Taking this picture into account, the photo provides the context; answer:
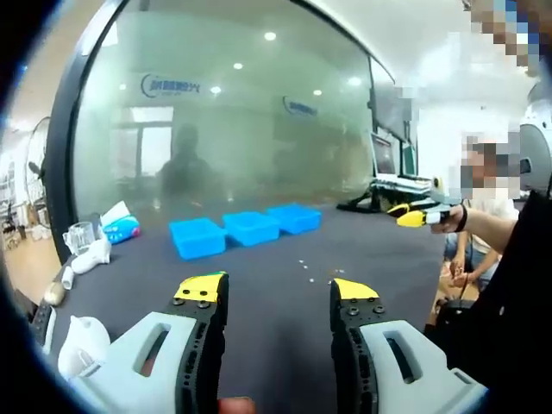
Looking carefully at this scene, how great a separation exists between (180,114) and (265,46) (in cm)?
55.9

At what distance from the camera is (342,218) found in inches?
27.87

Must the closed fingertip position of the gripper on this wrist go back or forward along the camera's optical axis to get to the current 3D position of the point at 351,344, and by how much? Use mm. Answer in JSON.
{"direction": "back", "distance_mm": 81}

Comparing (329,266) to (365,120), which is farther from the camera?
(365,120)

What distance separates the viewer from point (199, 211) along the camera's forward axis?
25.45 inches

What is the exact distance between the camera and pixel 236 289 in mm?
273

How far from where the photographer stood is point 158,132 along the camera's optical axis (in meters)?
0.503

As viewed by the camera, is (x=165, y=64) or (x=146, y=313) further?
(x=165, y=64)

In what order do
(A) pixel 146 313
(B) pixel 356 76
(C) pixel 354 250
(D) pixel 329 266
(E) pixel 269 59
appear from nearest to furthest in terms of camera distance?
1. (A) pixel 146 313
2. (D) pixel 329 266
3. (C) pixel 354 250
4. (E) pixel 269 59
5. (B) pixel 356 76

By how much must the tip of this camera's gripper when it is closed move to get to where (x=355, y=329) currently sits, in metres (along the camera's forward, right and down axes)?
(-0.075, 0.029, -0.004)

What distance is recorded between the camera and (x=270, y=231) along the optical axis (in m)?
0.489

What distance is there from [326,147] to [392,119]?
0.431 metres

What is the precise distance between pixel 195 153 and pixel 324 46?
114.4 cm

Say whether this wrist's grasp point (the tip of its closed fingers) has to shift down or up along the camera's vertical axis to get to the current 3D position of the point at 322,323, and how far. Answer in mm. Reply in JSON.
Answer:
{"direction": "down", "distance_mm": 111}

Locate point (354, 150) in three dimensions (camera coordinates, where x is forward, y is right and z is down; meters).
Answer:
(1.205, 0.514, -0.352)

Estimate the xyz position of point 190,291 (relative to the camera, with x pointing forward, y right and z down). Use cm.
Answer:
(6.7, -4.1, 4.1)

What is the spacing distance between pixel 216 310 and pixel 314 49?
1.316 m

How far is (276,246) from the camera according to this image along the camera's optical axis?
46.0 cm

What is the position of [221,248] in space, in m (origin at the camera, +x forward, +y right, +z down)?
(0.409, -0.145, 0.116)

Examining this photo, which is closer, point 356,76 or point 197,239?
point 197,239

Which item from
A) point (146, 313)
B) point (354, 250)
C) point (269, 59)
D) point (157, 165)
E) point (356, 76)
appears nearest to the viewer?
point (146, 313)

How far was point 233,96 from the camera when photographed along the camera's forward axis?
65.0 cm

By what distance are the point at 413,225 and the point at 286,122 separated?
0.726 metres

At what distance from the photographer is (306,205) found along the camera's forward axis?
97.9 centimetres

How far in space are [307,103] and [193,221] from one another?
81.0cm

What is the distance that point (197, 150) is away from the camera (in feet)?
1.996

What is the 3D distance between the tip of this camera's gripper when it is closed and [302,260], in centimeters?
27.4
